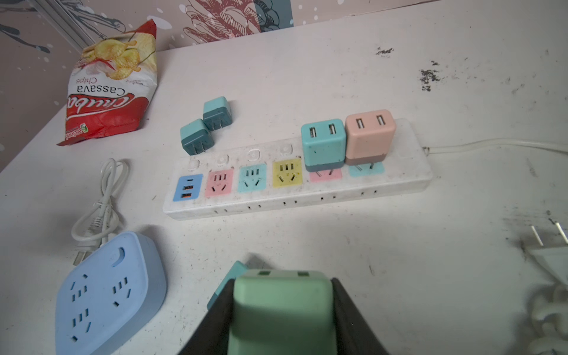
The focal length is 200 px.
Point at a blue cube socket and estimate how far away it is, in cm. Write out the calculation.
Pixel: (324, 137)
Endpoints: (321, 121), (328, 169)
Span in pixels = √((328 - 321)² + (169 - 121)²) = 49 px
True span ≈ 4.8 cm
Distance from the camera = focal length · true span / span in pixels = 200 · 4.8 / 49 = 19.6 cm
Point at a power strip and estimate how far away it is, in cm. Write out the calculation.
Pixel: (253, 178)
Endpoints: (291, 138), (299, 206)
Span in pixels = √((299 - 291)² + (206 - 138)²) = 68 px
True span ≈ 8.0 cm
Distance from the camera = focal length · true span / span in pixels = 200 · 8.0 / 68 = 23.5 cm
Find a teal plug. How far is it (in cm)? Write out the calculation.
Pixel: (196, 136)
Endpoints: (181, 144), (208, 131)
Span in pixels = √((208 - 181)² + (144 - 131)²) = 30 px
True span ≈ 4.4 cm
Distance from the camera = focal length · true span / span in pixels = 200 · 4.4 / 30 = 29.3 cm
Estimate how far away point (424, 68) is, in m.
0.30
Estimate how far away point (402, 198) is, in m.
0.21
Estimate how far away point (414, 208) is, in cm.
20.7
